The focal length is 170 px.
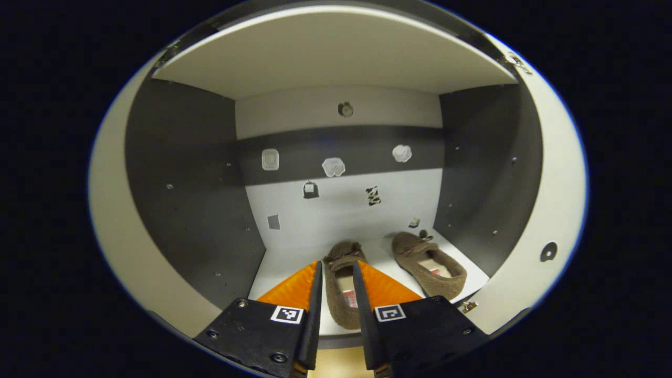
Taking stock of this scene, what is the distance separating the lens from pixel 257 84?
8.25 inches

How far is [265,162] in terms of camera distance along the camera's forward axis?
0.317 metres

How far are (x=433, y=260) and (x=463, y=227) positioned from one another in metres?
0.117

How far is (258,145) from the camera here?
30.1 cm

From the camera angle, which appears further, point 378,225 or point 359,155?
point 378,225

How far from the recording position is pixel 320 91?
0.275 m

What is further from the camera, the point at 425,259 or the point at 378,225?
the point at 378,225

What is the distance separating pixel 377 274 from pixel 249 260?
30.0cm

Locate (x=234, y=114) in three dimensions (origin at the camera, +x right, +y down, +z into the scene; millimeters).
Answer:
(-212, -182, 266)

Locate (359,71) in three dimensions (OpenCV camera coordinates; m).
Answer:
(0.038, -0.223, 0.206)

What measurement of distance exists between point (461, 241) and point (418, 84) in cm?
40.9

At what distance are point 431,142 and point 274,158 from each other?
360 mm

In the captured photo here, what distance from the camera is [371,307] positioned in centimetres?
7.1

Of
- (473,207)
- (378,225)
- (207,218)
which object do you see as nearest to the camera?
(207,218)

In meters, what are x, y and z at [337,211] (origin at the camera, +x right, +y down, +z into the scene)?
(0.001, 0.051, 0.378)

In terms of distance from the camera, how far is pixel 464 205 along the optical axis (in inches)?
11.67

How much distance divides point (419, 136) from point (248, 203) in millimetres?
428

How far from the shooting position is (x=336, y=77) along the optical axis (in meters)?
0.235

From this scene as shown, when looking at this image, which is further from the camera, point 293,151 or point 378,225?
point 378,225

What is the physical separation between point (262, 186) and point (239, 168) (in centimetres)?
6.9

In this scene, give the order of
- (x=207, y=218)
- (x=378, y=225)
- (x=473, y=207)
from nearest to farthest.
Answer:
(x=207, y=218)
(x=473, y=207)
(x=378, y=225)

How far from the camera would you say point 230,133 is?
0.268 metres

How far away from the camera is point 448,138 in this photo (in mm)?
316
